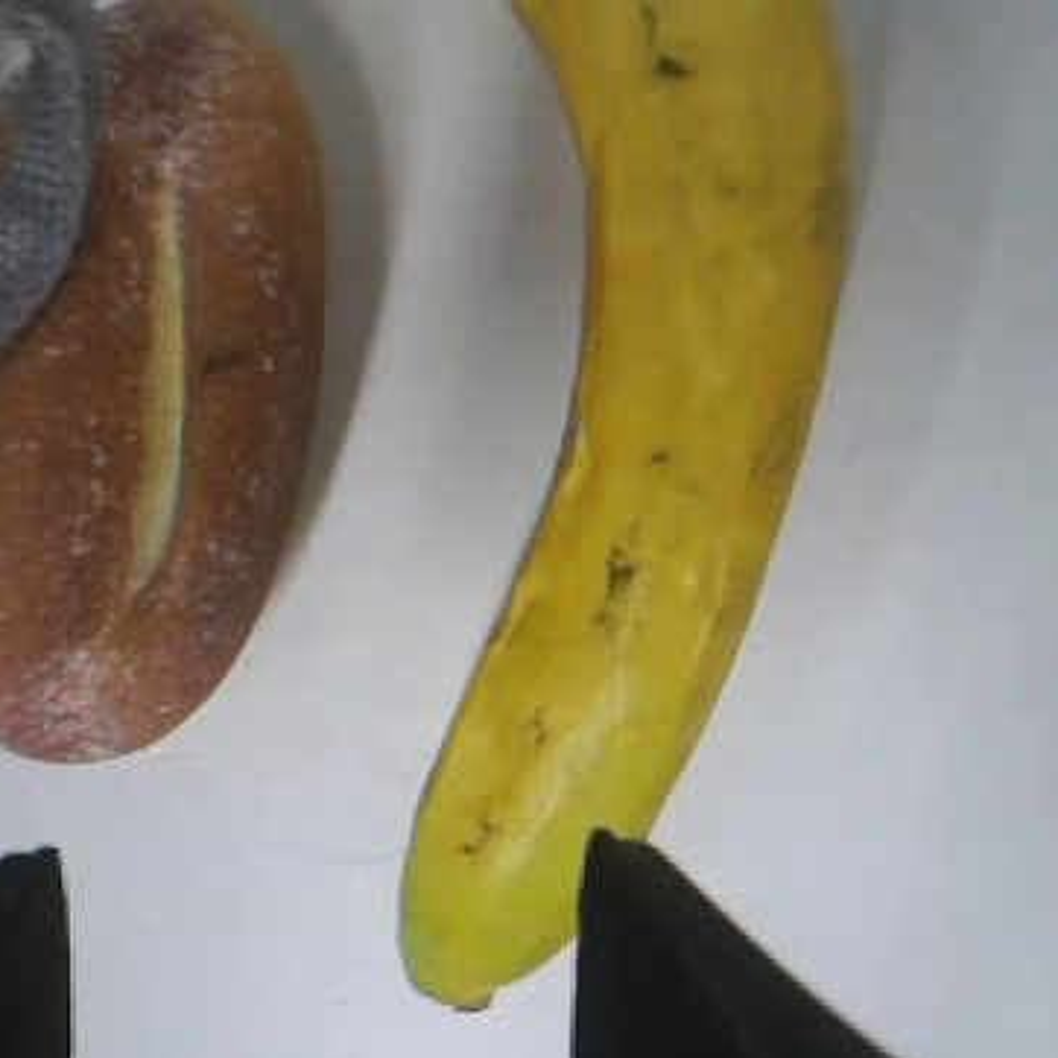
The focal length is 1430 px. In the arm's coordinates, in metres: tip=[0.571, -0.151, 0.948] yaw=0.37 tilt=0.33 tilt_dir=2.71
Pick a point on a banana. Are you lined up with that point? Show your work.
Banana: at (676, 442)
Going straight down, the gripper lands at: (478, 653)
Error right in the image ~ 0.031 m
Error up in the image ~ 0.036 m
Image right, in the arm's axes = (cos(yaw), sin(yaw)) = (cos(0.37), sin(0.37)) = (0.932, 0.362)
Image up, in the arm's axes = (-sin(yaw), cos(yaw)) = (-0.362, 0.932)
Move = error right * image right + error up * image up = 0.031 * (0.932, 0.362) + 0.036 * (-0.362, 0.932) = (0.016, 0.045) m
Goal = tip + move = (0.571, -0.151) + (0.016, 0.045) = (0.587, -0.106) m
Distance to move = sqrt(0.016**2 + 0.045**2) = 0.048 m
Lined up (within 0.02 m)? 0.048 >= 0.02, so no
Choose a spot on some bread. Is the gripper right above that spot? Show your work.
Bread: at (121, 407)
Going straight down, the gripper lands at: (478, 653)
Error right in the image ~ -0.050 m
Error up in the image ~ 0.042 m
Image right, in the arm's axes = (cos(yaw), sin(yaw)) = (cos(0.37), sin(0.37)) = (0.932, 0.362)
Image up, in the arm's axes = (-sin(yaw), cos(yaw)) = (-0.362, 0.932)
Move = error right * image right + error up * image up = -0.050 * (0.932, 0.362) + 0.042 * (-0.362, 0.932) = (-0.062, 0.021) m
Goal = tip + move = (0.571, -0.151) + (-0.062, 0.021) = (0.509, -0.130) m
Distance to move = sqrt((-0.062)**2 + 0.021**2) = 0.065 m
Lined up (within 0.02 m)? 0.065 >= 0.02, so no
